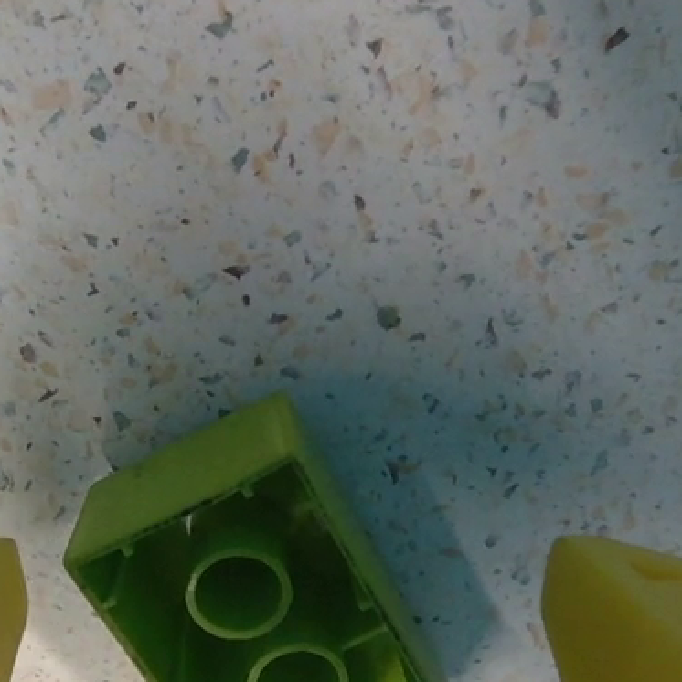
1. What's the z-distance of the green lego at x=255, y=595 from the camera? Roughly is fine.
9 cm
